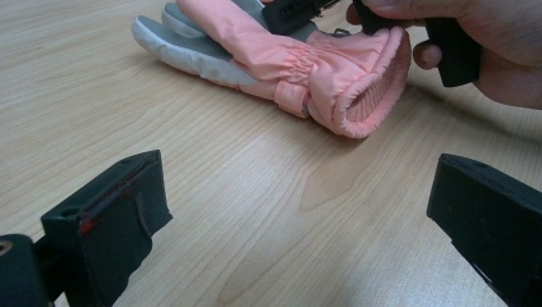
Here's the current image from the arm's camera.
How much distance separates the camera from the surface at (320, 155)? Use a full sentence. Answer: The distance between the lens and the surface at (320, 155) is 173mm.
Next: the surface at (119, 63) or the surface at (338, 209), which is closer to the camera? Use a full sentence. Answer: Of the surface at (119, 63) and the surface at (338, 209), the shallower in depth is the surface at (338, 209).
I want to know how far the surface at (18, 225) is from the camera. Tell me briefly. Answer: The depth at the surface at (18, 225) is 135mm.
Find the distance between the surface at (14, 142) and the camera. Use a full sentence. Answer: Seen from the camera, the surface at (14, 142) lies at a depth of 172mm.
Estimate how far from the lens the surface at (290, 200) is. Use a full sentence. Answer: The distance between the lens and the surface at (290, 200) is 150mm.
